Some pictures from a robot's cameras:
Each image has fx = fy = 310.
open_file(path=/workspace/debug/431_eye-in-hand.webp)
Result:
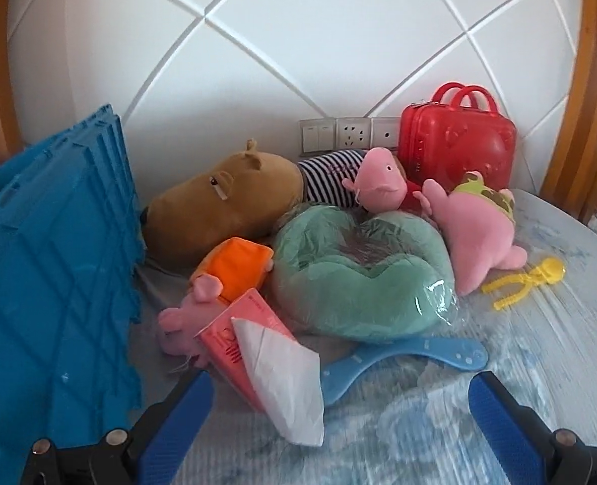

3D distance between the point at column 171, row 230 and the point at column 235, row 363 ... 266 mm
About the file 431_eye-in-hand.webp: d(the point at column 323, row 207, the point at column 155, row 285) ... 305 mm
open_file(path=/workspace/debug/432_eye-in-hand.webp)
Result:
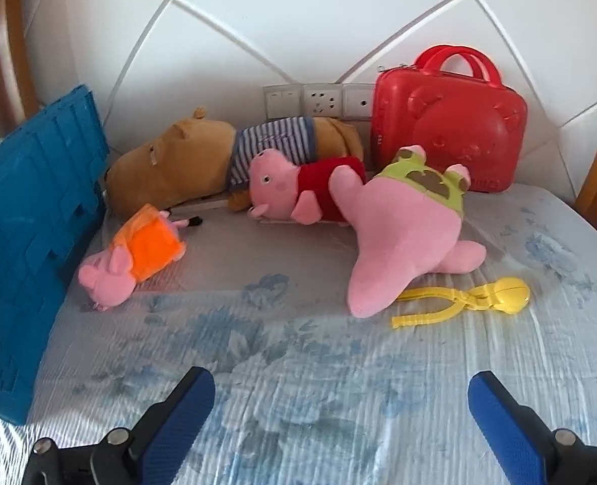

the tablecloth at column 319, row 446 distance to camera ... 265 mm
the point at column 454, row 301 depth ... 361 mm
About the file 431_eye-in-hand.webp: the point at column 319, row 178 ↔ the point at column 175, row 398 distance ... 491 mm
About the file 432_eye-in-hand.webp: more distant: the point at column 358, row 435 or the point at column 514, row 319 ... the point at column 514, row 319
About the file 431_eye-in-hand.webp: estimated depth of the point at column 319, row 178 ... 543 mm
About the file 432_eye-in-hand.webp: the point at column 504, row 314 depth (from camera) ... 352 mm
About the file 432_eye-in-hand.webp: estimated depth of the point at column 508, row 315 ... 350 mm
